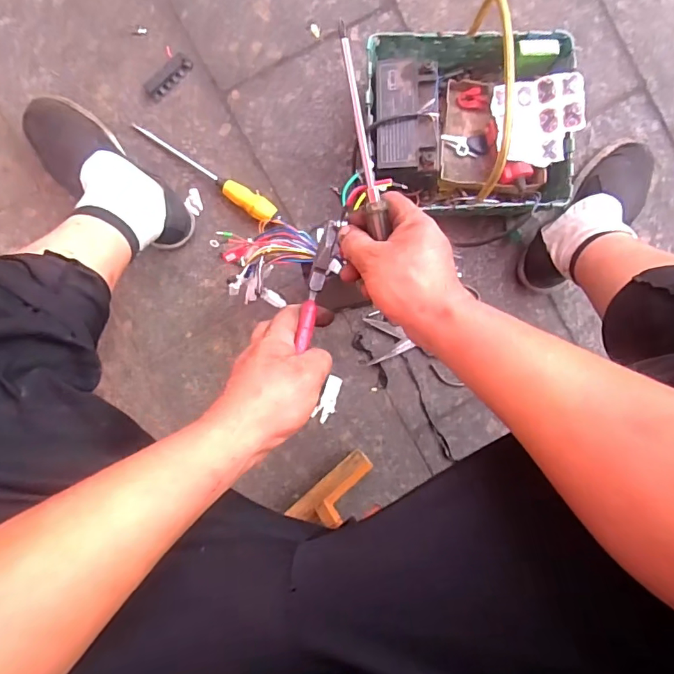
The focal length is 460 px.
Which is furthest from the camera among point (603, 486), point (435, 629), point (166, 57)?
point (166, 57)

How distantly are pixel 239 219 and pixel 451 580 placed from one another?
0.568 m

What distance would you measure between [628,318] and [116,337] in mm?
665

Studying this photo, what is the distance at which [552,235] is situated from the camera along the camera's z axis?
67.4cm

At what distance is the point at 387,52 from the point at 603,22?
1.262 feet

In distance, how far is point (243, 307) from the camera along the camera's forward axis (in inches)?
28.34

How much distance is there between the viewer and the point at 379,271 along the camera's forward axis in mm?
366

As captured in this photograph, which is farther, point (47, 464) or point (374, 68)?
point (374, 68)

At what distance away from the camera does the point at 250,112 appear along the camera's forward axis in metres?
0.707

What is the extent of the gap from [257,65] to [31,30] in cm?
34.4

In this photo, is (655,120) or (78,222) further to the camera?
(655,120)

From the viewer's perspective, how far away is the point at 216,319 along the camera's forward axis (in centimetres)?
72.0

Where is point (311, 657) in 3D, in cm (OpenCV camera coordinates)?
(-1.7, 21.5, 32.1)

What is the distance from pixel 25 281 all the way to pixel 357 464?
1.619 ft

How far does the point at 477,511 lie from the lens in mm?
346

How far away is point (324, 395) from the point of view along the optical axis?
722mm

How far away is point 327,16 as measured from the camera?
71.0 cm

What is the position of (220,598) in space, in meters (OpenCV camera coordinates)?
(-0.079, 0.178, 0.323)

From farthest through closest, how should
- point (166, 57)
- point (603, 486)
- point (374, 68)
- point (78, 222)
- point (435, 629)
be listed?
point (166, 57), point (374, 68), point (78, 222), point (435, 629), point (603, 486)

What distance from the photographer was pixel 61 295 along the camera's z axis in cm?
42.2

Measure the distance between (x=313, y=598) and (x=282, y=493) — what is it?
412 millimetres

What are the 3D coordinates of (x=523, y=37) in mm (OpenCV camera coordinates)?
(251, -404, 611)

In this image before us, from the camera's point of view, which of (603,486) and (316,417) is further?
(316,417)
